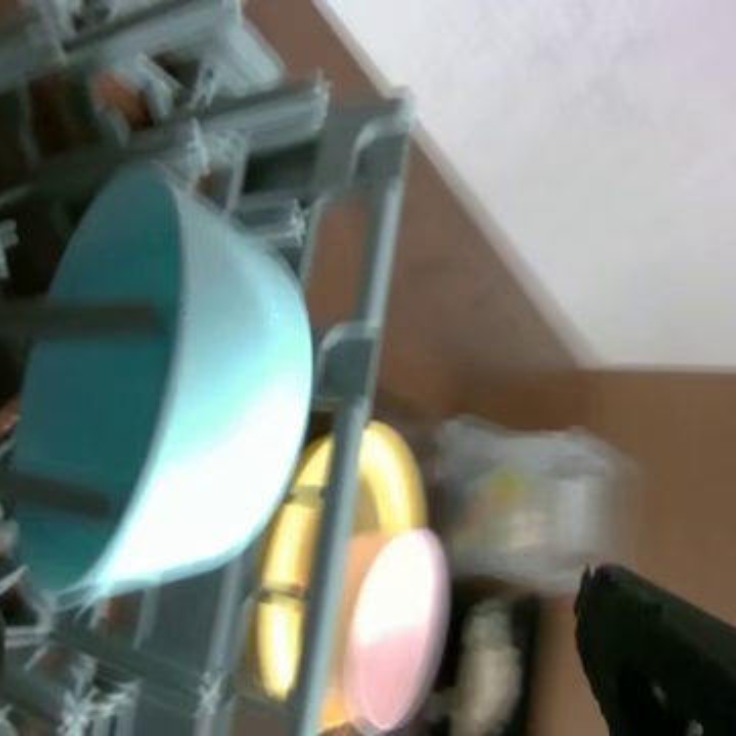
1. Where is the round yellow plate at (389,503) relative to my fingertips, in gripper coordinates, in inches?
Move 3 inches to the right, 9 inches down and 13 inches forward.
